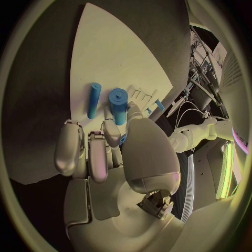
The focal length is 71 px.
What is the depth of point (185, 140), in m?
0.288
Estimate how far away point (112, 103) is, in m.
0.108
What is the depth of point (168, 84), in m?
0.236
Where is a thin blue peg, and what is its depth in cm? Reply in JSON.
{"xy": [93, 99], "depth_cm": 9.1}
